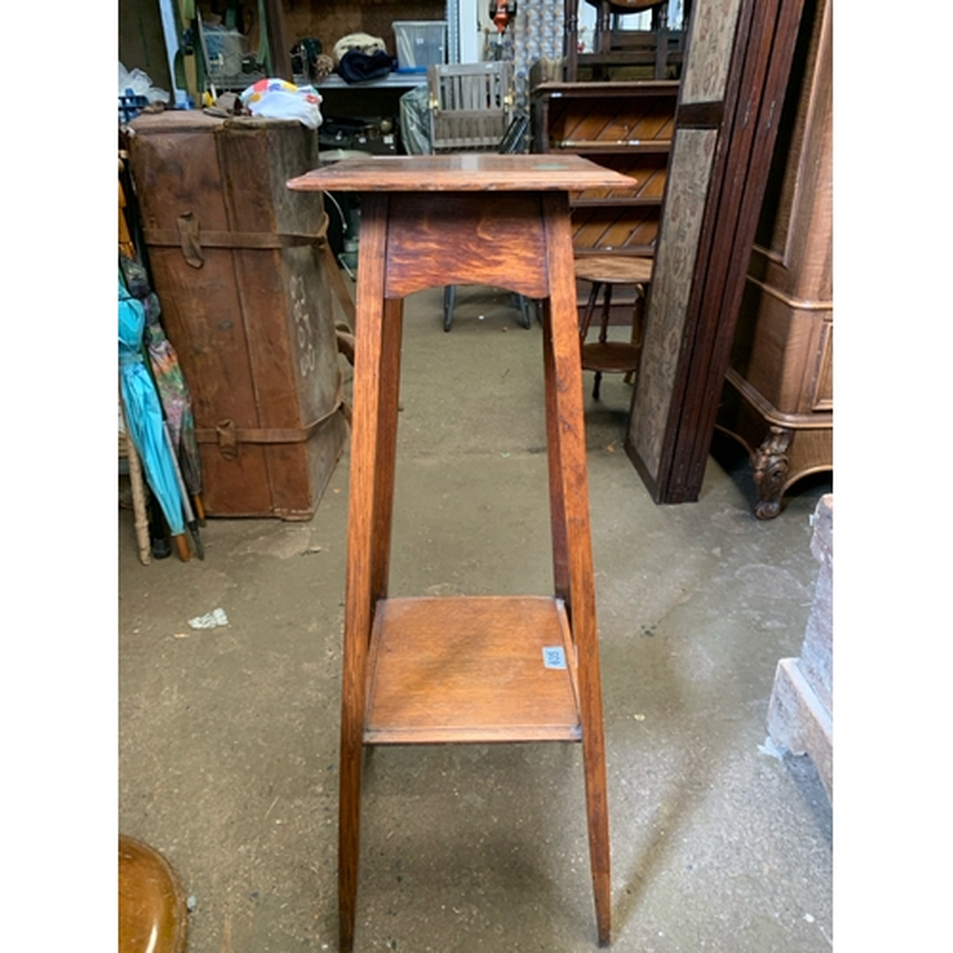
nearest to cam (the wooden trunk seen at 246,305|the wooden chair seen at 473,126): The wooden trunk.
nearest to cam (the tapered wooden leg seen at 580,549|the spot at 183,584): The tapered wooden leg seen at 580,549.
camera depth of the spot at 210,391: 6.5 feet.
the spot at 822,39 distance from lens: 5.7 feet.
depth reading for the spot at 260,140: 5.9 feet.
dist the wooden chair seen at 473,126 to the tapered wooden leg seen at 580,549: 9.0 feet.
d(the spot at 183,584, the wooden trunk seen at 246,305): 1.9 feet.
